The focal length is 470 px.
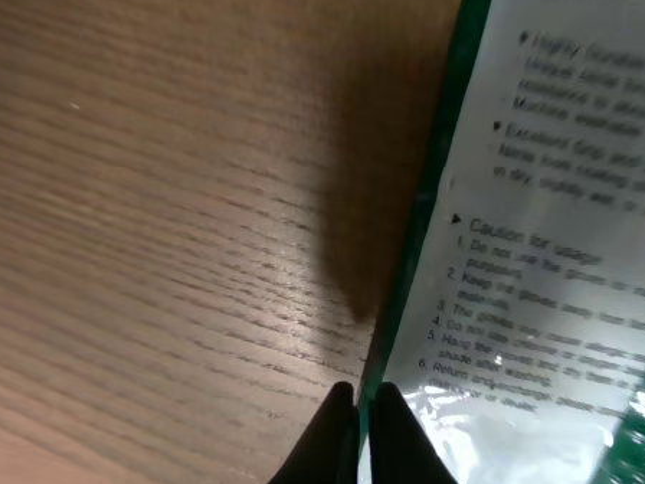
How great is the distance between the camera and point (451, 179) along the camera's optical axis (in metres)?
0.091

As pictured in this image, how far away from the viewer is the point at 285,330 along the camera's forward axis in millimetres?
116

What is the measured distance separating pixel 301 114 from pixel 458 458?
85mm

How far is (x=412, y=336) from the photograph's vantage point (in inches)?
3.94

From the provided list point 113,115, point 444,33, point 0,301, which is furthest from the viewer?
point 0,301

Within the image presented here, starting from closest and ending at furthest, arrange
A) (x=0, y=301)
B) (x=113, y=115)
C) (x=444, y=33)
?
(x=444, y=33), (x=113, y=115), (x=0, y=301)

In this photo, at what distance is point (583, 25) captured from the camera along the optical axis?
76mm

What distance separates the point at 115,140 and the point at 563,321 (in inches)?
4.21

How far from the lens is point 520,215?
8.7 centimetres

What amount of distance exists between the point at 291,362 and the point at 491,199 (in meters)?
0.063

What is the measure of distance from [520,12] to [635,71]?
0.073 feet

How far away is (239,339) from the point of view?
0.394ft

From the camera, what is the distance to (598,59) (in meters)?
0.077

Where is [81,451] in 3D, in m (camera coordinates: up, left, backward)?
(-0.062, 0.071, -0.144)

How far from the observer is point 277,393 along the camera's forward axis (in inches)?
4.81

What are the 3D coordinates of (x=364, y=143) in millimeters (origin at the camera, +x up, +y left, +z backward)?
(21, -9, -99)

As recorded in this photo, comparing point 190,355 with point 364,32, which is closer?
point 364,32

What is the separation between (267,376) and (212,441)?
2.8cm

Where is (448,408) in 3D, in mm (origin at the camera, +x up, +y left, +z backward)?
(-37, -28, -102)

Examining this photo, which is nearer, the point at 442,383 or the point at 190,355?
the point at 442,383

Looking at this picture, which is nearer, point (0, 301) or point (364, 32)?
point (364, 32)

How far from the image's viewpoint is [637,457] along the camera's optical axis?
9.3 centimetres
